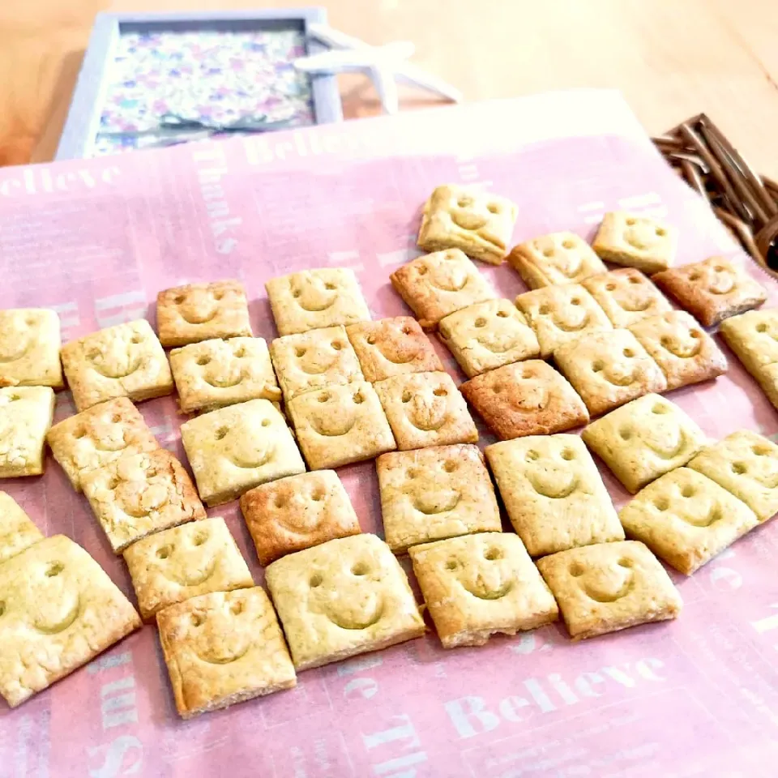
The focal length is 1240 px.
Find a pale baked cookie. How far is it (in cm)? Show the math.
Pixel: (343, 600)
Opposite edges: (273, 601), (412, 598)
Size in the image = √((412 − 273)² + (601 − 598)²) = 139 px
Physical size ≈ 3.9 cm
Depth = focal length × physical size / size in the image = 1240 × 3.9 / 139 = 34.8 cm
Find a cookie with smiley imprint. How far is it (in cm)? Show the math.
Pixel: (203, 313)
Opposite edges: (156, 318), (248, 307)
Size in the image = √((248 − 156)² + (318 − 307)²) = 93 px
Physical size ≈ 3.1 cm
Depth = focal length × physical size / size in the image = 1240 × 3.1 / 93 = 41.3 cm
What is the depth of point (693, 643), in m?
0.35
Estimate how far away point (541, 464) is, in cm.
37.4
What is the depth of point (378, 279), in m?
0.44
